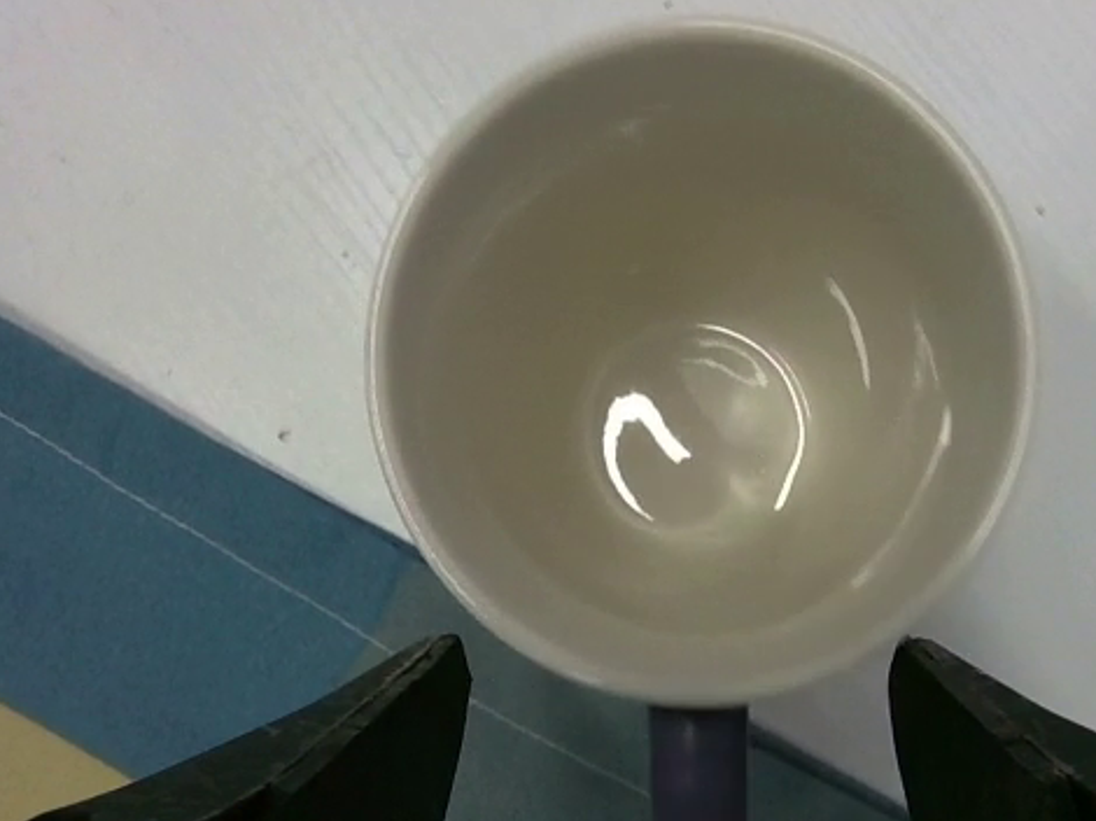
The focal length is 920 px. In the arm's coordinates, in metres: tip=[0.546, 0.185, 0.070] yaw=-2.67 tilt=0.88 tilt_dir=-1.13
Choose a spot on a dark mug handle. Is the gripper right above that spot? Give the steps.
Dark mug handle: at (698, 745)
Going straight down, the gripper lands at: (673, 654)
Offset right in the image ≈ 0.003 m
Offset up in the image ≈ -0.008 m
Image right, in the arm's axes = (cos(yaw), sin(yaw)) = (cos(-2.67), sin(-2.67)) = (-0.891, -0.454)
Image up, in the arm's axes = (-sin(yaw), cos(yaw)) = (0.454, -0.891)
Move = offset right * image right + offset up * image up = 0.003 * (-0.891, -0.454) + (-0.008) * (0.454, -0.891) = (-0.006, 0.006) m
New position = tip + move = (0.546, 0.185) + (-0.006, 0.006) = (0.540, 0.191) m
Length of the move = sqrt((-0.006)^2 + 0.006^2) = 0.008 m
Lined up (within 0.02 m)? 0.008 < 0.02, so yes
